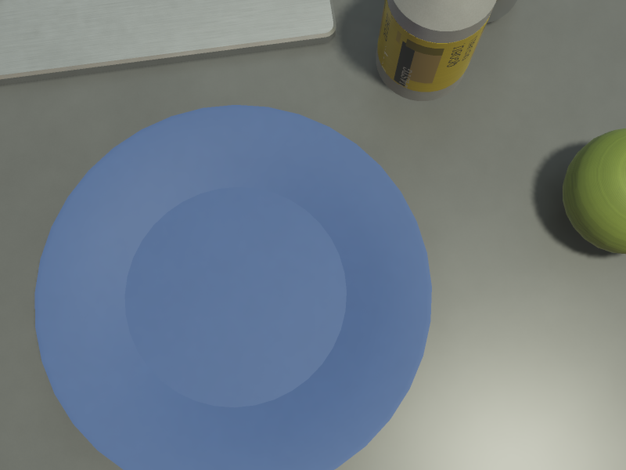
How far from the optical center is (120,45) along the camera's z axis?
0.497 meters

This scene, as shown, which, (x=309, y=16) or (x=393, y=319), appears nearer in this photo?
(x=393, y=319)

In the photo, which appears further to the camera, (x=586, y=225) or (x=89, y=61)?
(x=89, y=61)

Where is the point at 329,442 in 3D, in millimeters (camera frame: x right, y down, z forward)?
(10, 124, 433)

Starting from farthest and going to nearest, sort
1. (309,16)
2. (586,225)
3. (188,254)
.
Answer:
(309,16) > (188,254) > (586,225)

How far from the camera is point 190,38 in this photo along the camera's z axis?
498 millimetres

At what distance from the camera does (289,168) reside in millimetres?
478

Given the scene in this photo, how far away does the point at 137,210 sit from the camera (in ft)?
1.555

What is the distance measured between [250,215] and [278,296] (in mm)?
57

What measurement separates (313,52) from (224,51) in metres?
0.062

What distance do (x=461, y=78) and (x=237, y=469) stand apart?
29.3 cm

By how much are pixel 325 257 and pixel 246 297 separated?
0.187 feet

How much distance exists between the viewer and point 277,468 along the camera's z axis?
16.90 inches

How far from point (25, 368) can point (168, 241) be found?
0.120m

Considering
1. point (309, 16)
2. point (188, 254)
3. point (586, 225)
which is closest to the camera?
point (586, 225)

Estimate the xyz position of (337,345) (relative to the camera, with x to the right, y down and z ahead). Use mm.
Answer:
(16, 69, 457)

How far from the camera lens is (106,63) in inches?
19.50

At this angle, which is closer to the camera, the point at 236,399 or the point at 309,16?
the point at 236,399

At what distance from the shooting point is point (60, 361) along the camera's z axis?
444mm

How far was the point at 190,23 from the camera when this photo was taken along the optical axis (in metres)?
0.501

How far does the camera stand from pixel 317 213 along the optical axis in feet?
1.562

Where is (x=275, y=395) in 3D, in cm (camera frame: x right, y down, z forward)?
(-2.4, 10.0, 45.0)

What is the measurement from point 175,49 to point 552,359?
0.322m
